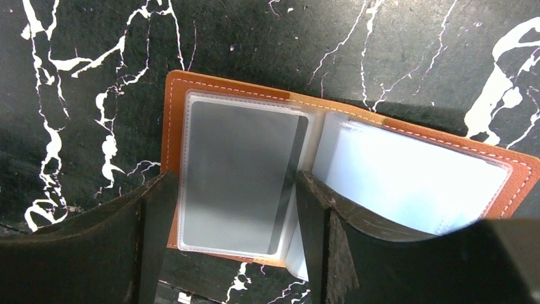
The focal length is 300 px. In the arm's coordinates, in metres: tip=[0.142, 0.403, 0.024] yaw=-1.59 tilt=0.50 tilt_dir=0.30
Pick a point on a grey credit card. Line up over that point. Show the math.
Grey credit card: at (237, 168)
Going straight down, the gripper lands at: (235, 176)
Error right in the picture ≈ 0.001 m
Error up in the picture ≈ 0.005 m
Picture right, in the arm's axes = (cos(yaw), sin(yaw)) = (cos(-1.59), sin(-1.59)) = (-0.019, -1.000)
Picture up, in the arm's axes = (-sin(yaw), cos(yaw)) = (1.000, -0.019)
Move = error right × picture right + error up × picture up = 0.001 × (-0.019, -1.000) + 0.005 × (1.000, -0.019) = (0.005, -0.001) m
Goal = tip + move = (0.142, 0.403) + (0.005, -0.001) = (0.147, 0.402) m
Distance to move = √(0.005² + (-0.001)²) = 0.005 m
Lined up before moving (within 0.02 m)? 0.005 < 0.02, so yes
